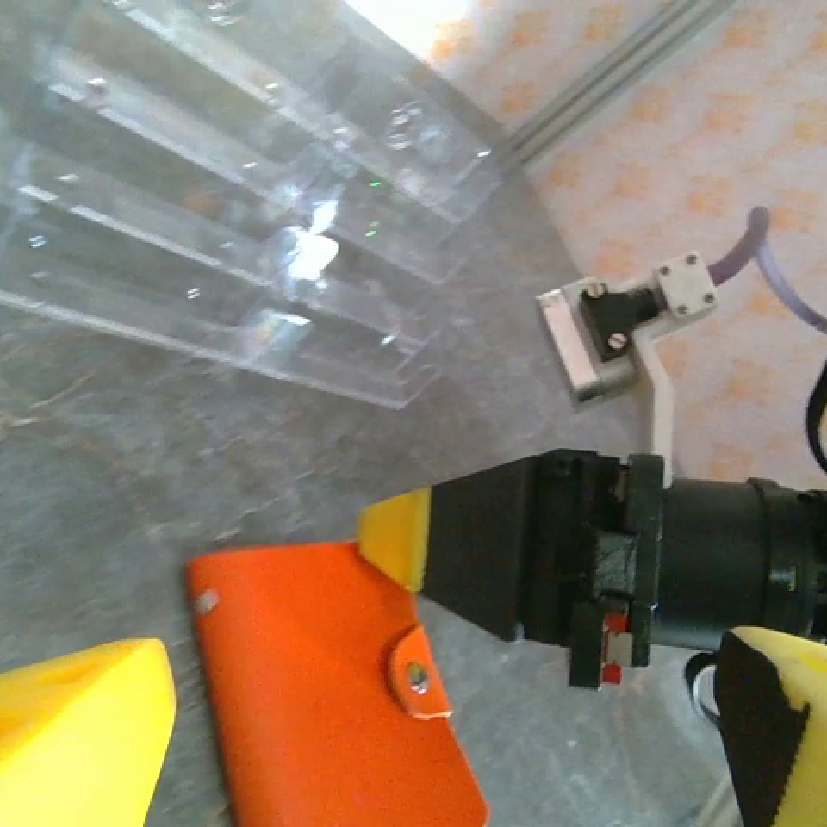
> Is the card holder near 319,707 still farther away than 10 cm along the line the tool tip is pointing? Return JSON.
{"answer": false}
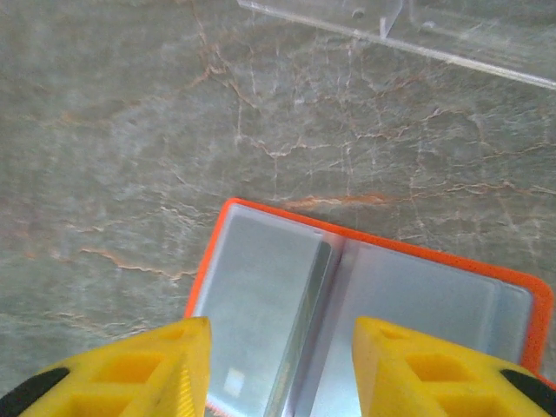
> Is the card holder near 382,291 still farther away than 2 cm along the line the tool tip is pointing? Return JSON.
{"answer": true}
